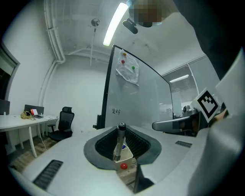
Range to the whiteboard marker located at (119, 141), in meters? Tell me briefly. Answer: About 0.10 m.
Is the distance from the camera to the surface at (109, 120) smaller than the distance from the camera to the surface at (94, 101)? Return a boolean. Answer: true
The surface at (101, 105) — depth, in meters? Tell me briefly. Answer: Estimated at 2.05 m.
